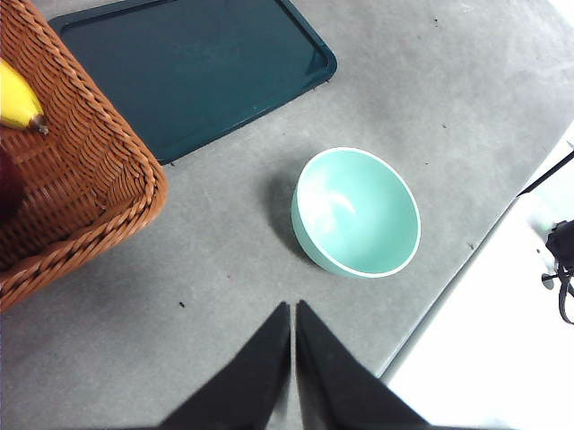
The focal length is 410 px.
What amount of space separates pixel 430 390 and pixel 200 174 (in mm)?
283

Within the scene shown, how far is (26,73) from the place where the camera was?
30.5 centimetres

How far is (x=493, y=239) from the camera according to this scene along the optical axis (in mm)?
475

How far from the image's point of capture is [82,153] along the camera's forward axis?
30.4 centimetres

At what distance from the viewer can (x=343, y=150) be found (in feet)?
1.227

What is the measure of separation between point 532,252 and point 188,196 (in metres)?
0.407

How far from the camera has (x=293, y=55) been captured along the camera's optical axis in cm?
45.9

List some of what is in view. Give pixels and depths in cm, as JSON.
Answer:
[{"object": "basket", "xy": [99, 170], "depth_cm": 30.2}, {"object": "teal bowl", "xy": [360, 211], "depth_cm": 40.4}, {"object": "plum", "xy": [6, 187], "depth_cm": 25.5}]

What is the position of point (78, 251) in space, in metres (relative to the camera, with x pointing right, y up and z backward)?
(-0.128, -0.021, -0.244)

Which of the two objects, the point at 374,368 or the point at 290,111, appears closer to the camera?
the point at 374,368

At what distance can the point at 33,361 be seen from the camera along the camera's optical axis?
10.46 inches

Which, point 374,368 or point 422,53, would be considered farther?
point 422,53

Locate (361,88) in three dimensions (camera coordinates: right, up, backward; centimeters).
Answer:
(8.2, 15.3, -48.8)

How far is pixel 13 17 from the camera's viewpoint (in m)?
0.291

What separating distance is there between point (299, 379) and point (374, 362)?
26.6cm

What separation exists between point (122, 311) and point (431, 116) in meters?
0.421

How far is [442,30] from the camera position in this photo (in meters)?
0.603

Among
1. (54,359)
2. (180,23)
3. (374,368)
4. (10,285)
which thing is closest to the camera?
(10,285)
